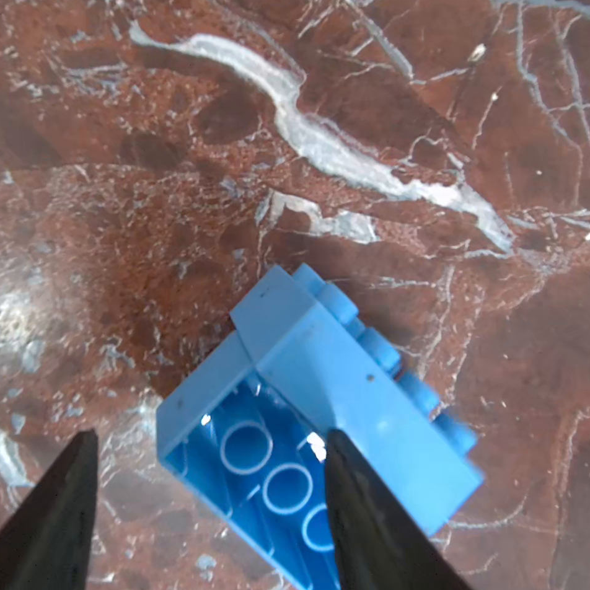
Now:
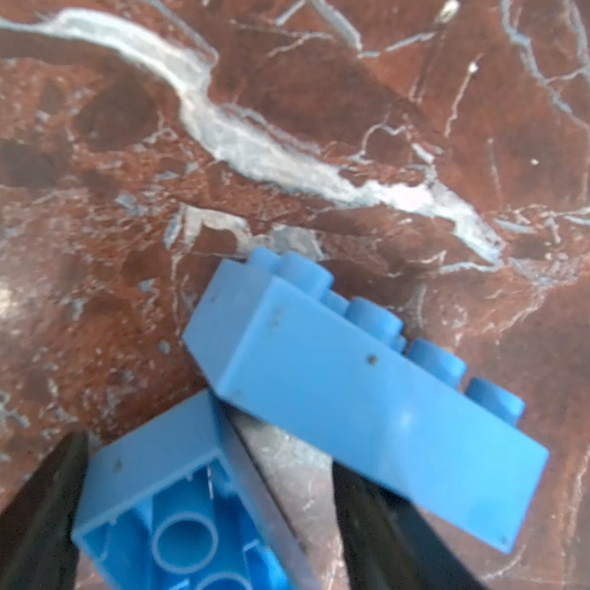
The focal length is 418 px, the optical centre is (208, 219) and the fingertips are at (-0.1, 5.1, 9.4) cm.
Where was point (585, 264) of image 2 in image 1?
[576, 257]
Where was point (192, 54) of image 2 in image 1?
[287, 73]
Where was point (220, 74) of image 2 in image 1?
[307, 90]
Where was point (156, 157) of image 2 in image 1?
[254, 151]
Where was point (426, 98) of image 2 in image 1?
[459, 118]
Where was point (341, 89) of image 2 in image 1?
[396, 107]
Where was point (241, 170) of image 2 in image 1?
[317, 165]
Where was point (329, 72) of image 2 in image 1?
[388, 94]
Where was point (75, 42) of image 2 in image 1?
[201, 59]
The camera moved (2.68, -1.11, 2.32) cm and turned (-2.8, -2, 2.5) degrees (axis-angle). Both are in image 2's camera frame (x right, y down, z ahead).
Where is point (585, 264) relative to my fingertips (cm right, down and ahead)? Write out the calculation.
Match in image 1: (576, 257)
Lens distortion: small
Without the rotation = (576, 257) rotated by (2.8, 2, -2.5) degrees = (603, 221)
Parallax in y = 221 - 264 = -43 px
Pixels from centre = 221 - 219 = 2 px
Depth = (focal length · move down - pixels from centre · move ahead) / parallax = (418 · (-1.11) - 2 · 2.32) / (-43) = (-463.98 - 4.64) / (-43) = -468.62 / (-43) = 10.9 cm
Right of the camera = (x - centre x) · depth / focal length = (585 - 208) · 10.9 / 418 = 9.8 cm
Down from the camera = (y - centre y) · depth / focal length = (264 - 219) · 10.9 / 418 = 1.2 cm
Offset = (right, down, depth) - fingertips = (9.8, 1.2, 10.9) - (-0.1, 5.1, 9.4) = (9.9, -3.9, 1.5) cm
If I closed now, would that point be between the fingertips? no
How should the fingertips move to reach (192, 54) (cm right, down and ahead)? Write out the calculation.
Match in image 1: (287, 73)
Lens distortion: small
Without the rotation = (287, 73) rotated by (2.8, 2, -2.5) degrees = (297, 45)
Parallax in x = 297 - 192 = 105 px
Pixels from centre = 297 - 208 = 89 px
Depth = (focal length · move right - pixels from centre · move ahead) / parallax = (418 · 2.68 - 89 · 2.32) / 105 = (1120.24 - 206.48) / 105 = 913.76 / 105 = 8.7 cm
Right of the camera ≈ -0.3 cm
Down from the camera ≈ -3.2 cm
Offset = (right, down, depth) - fingertips = (-0.3, -3.2, 8.7) - (-0.1, 5.1, 9.4) = (-0.2, -8.3, -0.7) cm
If I closed now, would that point be between the fingertips? no
